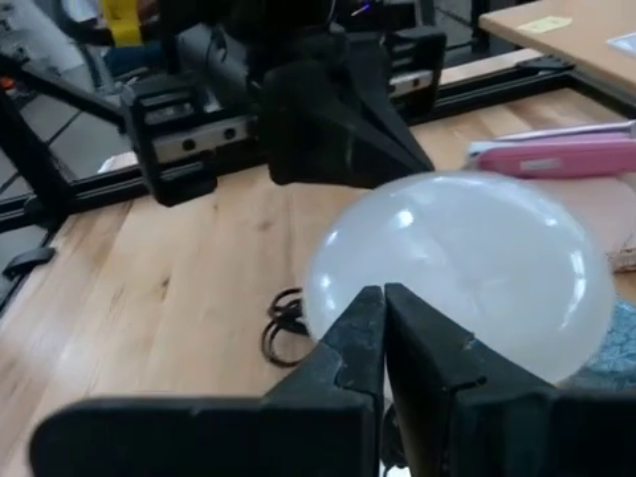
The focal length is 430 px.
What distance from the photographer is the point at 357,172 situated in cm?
19.0

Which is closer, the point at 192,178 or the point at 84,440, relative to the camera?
the point at 84,440

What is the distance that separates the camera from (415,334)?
7.7cm

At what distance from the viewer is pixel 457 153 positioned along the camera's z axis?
49.6cm

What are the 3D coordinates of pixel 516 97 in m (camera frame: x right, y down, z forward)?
(0.269, -0.192, 0.565)

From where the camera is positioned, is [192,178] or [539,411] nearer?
[539,411]

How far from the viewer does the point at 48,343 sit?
400 mm

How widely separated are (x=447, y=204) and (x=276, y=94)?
0.287 ft

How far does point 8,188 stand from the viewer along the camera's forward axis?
2726 millimetres

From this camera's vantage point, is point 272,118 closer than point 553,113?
Yes

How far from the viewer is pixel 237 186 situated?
55.5 cm

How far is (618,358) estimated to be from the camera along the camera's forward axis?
217 mm

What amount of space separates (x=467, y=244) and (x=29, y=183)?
1.950 ft

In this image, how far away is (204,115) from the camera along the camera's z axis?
0.646 feet

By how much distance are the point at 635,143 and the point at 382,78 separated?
297 millimetres

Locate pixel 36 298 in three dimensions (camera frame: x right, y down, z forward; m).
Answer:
(-0.289, 0.062, 0.460)

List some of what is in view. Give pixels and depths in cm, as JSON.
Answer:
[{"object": "globe", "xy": [464, 270], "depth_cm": 13.7}]

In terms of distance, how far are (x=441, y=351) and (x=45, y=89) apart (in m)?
0.584
